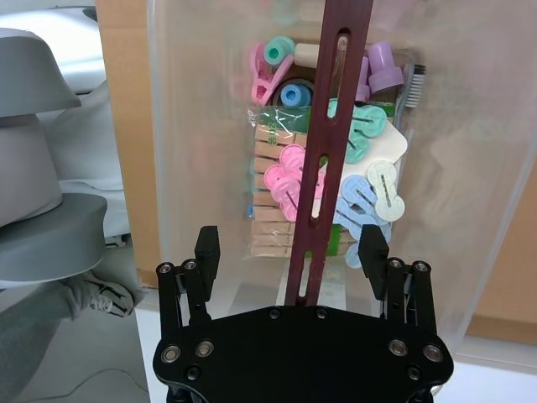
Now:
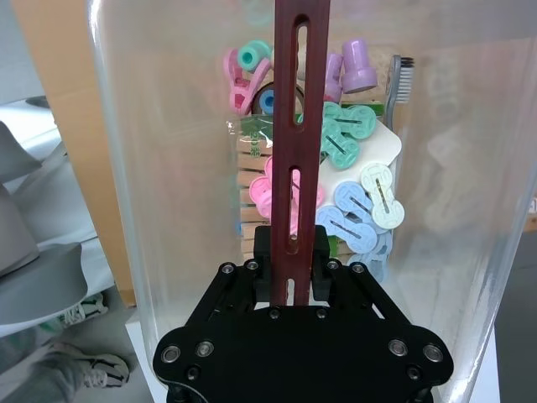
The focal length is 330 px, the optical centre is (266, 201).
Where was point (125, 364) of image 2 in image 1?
[131, 298]
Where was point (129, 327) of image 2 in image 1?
[138, 313]
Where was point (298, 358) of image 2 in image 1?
on the gripper
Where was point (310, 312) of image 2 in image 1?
on the gripper
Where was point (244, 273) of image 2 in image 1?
moved
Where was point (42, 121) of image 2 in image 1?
[92, 42]
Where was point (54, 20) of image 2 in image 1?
out of view
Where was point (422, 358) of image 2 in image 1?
on the gripper
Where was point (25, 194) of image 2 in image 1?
[58, 126]
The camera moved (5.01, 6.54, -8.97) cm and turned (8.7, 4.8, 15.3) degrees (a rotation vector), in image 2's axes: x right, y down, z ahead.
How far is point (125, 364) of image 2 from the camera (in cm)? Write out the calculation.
Match in image 1: (131, 298)
Lens distortion: small
Corrected for the turn = (131, 298) rotated by (-8.7, -4.8, -15.3) degrees = (128, 400)
Disparity in y = 400 - 364 = 36 px
Pixels from centre = 400 - 201 = 199 px
Depth = (focal length · move down - pixels from centre · move ahead) / disparity = (330 · 6.54 - 199 · (-8.97)) / 36 = (2158.2 - (-1785.03)) / 36 = 3943.23 / 36 = 109.5 cm
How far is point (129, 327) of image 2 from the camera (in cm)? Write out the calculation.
Match in image 1: (138, 313)
Lens distortion: small
Corrected for the turn = (138, 313) rotated by (-8.7, -4.8, -15.3) degrees = (140, 415)
Disparity in y = 415 - 327 = 88 px
Pixels from centre = 415 - 201 = 214 px
Depth = (focal length · move down - pixels from centre · move ahead) / disparity = (330 · 6.54 - 214 · (-8.97)) / 88 = (2158.2 - (-1919.58)) / 88 = 4077.78 / 88 = 46.3 cm
